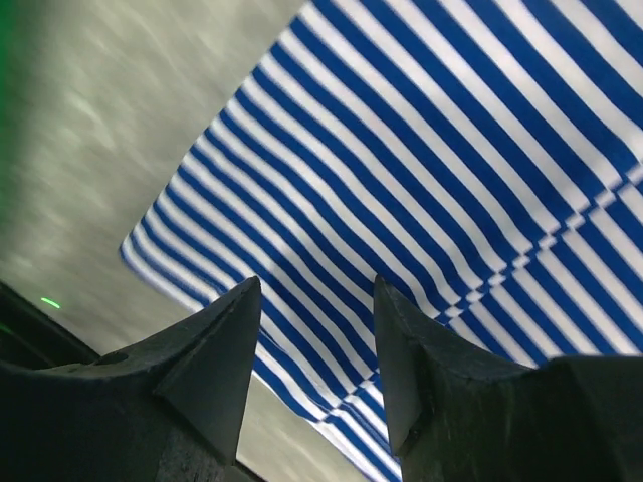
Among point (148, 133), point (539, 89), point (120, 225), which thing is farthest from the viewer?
point (120, 225)

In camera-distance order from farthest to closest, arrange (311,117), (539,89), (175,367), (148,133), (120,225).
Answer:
(120,225), (148,133), (311,117), (539,89), (175,367)

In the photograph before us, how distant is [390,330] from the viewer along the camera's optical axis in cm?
10.3

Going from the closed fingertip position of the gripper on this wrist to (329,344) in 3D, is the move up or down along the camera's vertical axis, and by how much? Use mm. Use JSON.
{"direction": "down", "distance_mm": 27}

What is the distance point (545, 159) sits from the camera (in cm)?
12.1

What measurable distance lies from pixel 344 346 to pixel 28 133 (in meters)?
0.173

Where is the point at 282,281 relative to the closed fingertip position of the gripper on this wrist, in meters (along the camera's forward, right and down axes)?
(0.016, -0.014, -0.001)

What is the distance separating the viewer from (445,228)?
5.40 inches

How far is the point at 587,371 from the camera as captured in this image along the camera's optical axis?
0.033 meters

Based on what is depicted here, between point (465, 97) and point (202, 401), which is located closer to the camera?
point (202, 401)

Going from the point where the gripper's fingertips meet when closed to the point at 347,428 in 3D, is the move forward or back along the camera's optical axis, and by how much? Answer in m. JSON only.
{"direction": "forward", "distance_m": 0.033}

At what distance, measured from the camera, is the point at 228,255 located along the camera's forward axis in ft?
0.555

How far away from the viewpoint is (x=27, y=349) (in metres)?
0.218

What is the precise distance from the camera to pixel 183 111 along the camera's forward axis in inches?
6.01

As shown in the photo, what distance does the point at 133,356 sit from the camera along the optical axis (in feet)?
0.253

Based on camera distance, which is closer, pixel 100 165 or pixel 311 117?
pixel 311 117

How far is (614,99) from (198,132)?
138mm

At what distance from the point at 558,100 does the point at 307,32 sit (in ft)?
0.263

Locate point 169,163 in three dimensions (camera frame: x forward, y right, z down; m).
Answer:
(0.163, -0.066, -0.031)

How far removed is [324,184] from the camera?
14.5 cm

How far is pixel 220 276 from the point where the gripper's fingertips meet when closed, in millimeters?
50

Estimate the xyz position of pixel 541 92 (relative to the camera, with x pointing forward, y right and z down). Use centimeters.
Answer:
(11.5, 6.2, -4.3)

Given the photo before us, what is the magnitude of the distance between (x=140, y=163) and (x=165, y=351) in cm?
11.3

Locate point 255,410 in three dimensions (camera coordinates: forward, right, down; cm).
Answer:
(19.7, -3.7, 8.6)

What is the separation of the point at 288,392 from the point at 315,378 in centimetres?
1.7

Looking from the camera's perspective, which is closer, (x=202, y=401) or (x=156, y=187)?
(x=202, y=401)

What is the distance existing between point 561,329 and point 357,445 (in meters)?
0.105
